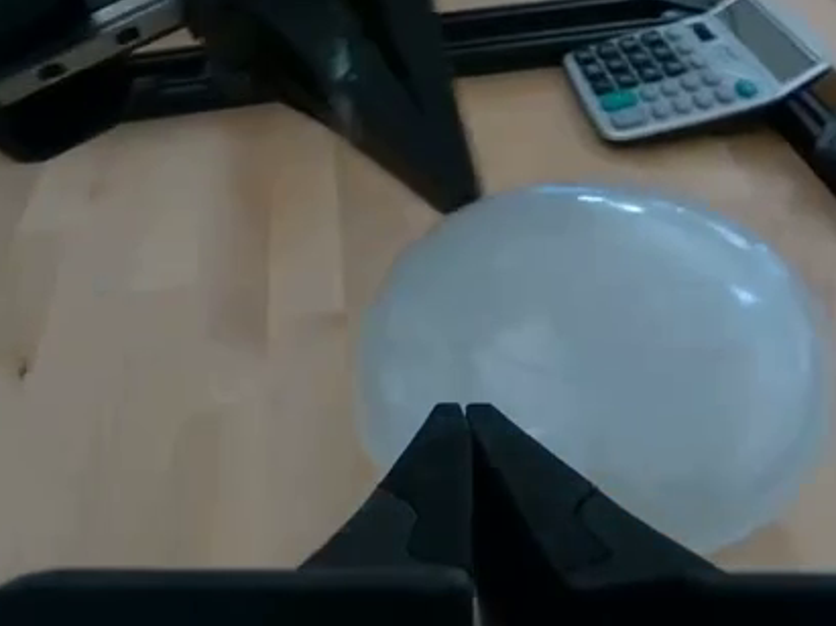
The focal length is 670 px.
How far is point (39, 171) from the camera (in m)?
0.472
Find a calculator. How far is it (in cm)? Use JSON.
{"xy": [670, 78], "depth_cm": 45.1}
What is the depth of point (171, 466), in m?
0.309
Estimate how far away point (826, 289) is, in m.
0.346
